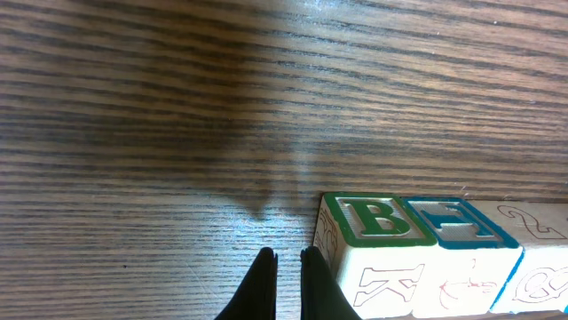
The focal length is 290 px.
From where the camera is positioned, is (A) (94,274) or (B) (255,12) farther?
(A) (94,274)

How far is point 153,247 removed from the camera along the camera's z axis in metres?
0.106

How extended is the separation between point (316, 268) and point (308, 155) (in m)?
0.038

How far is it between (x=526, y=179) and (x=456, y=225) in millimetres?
47

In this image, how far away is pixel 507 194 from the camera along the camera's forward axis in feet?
0.386

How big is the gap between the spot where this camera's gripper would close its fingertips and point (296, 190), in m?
0.025

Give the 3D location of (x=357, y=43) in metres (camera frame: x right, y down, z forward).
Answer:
(0.021, -0.035, 0.085)

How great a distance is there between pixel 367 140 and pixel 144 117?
72 millimetres

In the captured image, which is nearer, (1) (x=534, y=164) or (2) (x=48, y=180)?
(2) (x=48, y=180)

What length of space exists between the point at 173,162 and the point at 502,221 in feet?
0.382

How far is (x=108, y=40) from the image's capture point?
0.249 ft

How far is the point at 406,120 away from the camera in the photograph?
9.7 centimetres

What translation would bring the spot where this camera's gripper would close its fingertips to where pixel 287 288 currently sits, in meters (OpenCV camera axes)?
(0.002, 0.021, 0.029)

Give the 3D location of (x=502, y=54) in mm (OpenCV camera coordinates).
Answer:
(70, -34, 92)

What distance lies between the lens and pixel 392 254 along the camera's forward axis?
0.082 m

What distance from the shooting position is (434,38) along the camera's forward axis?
87 mm

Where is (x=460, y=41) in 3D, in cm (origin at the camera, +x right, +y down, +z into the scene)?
(5.4, -3.7, 8.8)

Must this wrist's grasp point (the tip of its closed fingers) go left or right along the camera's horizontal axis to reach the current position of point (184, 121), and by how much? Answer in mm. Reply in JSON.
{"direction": "left", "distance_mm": 30}

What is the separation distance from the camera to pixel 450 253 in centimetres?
8.5

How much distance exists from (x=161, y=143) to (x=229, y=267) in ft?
0.184

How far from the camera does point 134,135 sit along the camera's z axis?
0.088 metres

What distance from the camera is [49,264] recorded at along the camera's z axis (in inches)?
4.05

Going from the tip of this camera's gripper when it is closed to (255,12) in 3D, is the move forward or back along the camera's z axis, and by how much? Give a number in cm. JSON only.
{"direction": "back", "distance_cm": 1.7}

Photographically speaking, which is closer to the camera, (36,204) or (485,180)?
(36,204)
